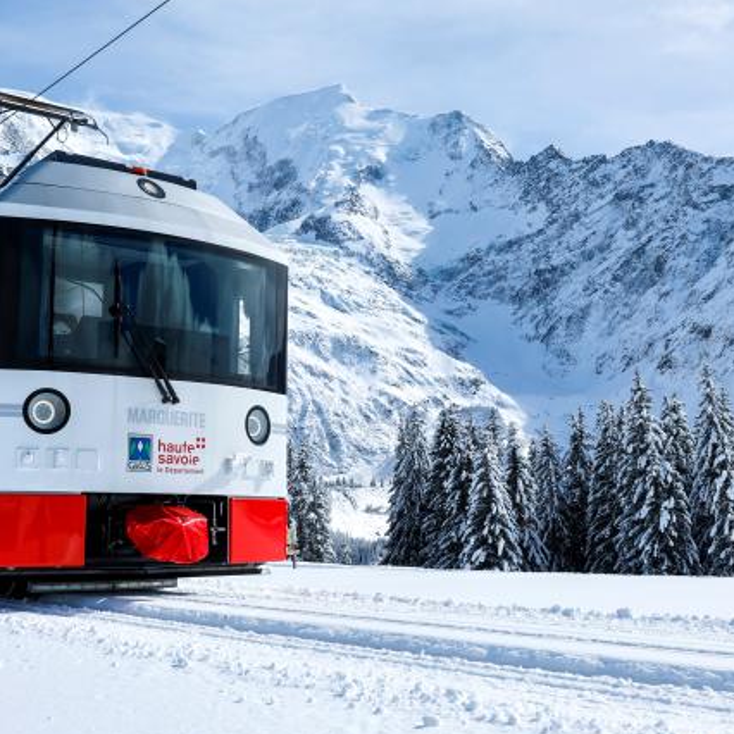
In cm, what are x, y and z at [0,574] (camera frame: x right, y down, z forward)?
(-302, 171, 874)

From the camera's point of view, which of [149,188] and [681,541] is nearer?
[149,188]

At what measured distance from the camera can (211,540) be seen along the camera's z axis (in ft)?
31.6

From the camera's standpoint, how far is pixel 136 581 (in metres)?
10.5

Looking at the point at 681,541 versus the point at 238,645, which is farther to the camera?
the point at 681,541

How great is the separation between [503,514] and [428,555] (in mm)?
6327

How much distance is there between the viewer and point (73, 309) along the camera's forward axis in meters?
9.20

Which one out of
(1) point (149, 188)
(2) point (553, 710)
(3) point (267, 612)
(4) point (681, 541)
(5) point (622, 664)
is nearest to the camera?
(2) point (553, 710)

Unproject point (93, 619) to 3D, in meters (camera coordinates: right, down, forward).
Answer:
(-2.10, 1.94, 8.19)

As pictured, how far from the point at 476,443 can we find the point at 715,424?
30.7ft

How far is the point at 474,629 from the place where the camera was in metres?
7.51

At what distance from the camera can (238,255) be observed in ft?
33.9

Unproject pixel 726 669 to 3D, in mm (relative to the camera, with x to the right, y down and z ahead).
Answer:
(1886, 1588, 5727)

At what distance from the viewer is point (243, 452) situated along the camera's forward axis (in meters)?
9.96

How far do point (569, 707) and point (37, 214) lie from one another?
6.41 m

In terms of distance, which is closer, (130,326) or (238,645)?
(238,645)

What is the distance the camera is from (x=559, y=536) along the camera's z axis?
161ft

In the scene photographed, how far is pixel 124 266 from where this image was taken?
951 centimetres

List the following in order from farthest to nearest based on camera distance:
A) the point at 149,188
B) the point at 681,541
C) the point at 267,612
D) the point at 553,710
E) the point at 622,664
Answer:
the point at 681,541 > the point at 149,188 > the point at 267,612 > the point at 622,664 > the point at 553,710

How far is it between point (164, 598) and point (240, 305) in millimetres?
2840

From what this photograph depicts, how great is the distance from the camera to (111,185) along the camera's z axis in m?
9.96

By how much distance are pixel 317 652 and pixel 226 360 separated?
407 cm

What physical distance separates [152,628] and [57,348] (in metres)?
2.69
